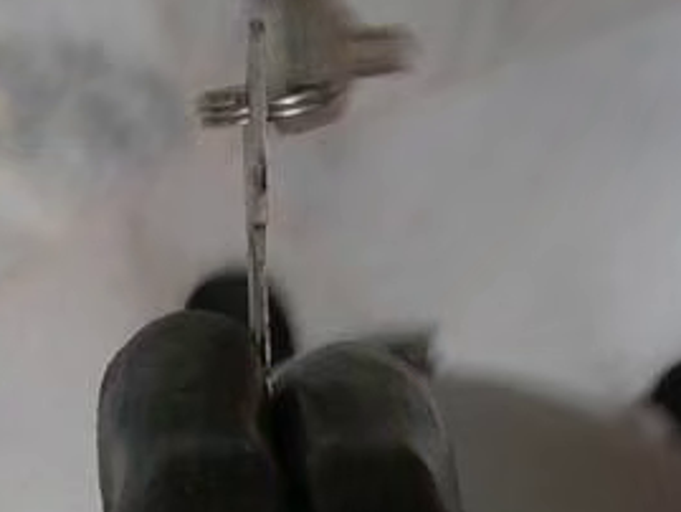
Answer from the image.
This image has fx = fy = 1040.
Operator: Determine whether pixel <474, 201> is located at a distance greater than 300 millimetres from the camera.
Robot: Yes
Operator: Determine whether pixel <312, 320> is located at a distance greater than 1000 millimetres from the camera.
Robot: No
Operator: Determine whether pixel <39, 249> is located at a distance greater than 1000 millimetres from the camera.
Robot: No
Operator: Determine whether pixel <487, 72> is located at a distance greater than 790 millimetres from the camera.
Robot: No
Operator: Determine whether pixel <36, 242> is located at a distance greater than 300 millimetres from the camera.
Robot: Yes
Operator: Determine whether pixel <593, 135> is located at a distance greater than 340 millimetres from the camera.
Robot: Yes
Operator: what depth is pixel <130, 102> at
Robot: 597 millimetres
